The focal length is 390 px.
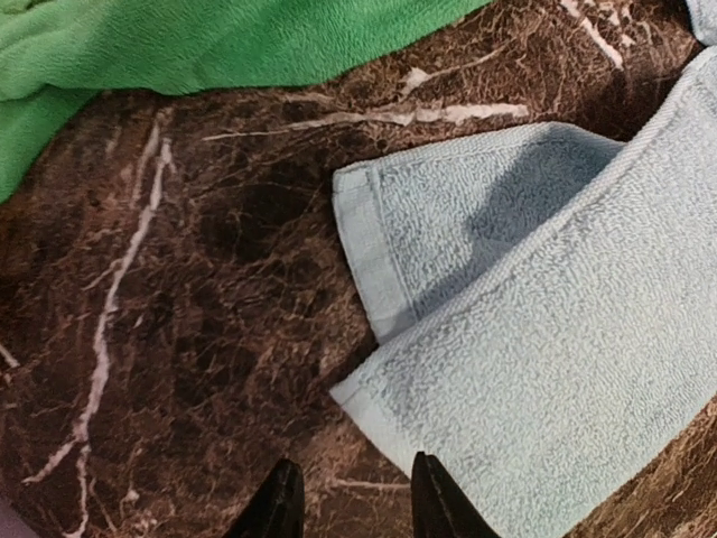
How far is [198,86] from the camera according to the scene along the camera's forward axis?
11.5 cm

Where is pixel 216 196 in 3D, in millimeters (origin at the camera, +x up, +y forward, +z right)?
(26, 129, -47)

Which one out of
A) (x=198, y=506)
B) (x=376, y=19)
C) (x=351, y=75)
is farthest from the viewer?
(x=198, y=506)

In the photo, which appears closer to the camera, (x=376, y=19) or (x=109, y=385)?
(x=376, y=19)

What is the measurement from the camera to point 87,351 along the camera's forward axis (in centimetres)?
13.9

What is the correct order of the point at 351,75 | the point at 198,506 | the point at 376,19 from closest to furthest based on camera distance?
the point at 376,19, the point at 351,75, the point at 198,506

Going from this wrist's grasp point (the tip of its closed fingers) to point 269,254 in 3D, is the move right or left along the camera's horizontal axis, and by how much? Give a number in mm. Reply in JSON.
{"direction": "left", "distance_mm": 30}

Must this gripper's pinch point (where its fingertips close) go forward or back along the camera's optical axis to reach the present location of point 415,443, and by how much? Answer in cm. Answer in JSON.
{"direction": "forward", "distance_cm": 3.4}

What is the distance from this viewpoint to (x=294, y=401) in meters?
0.135

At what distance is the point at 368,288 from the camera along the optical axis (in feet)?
0.420

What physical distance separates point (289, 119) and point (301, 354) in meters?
0.082

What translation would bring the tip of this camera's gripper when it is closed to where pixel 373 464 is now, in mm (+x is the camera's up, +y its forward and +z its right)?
(-21, 44, 7)

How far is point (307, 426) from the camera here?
136mm

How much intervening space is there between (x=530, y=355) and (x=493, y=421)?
0.027 metres

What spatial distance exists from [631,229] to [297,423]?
0.139 metres

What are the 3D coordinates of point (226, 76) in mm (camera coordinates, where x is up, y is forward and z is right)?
(63, 111, -40)

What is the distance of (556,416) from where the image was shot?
0.119 meters

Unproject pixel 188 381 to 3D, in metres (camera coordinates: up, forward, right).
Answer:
(-0.043, 0.137, -0.062)

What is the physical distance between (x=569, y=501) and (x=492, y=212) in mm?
119

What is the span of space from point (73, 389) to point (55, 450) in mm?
49

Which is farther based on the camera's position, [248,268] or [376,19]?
[248,268]

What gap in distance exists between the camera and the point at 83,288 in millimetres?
136

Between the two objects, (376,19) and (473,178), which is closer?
(376,19)

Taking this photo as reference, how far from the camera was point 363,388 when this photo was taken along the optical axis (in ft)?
0.418

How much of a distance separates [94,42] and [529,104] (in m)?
0.148

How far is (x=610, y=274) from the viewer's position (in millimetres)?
111

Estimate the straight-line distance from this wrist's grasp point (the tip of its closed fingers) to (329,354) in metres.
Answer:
0.048
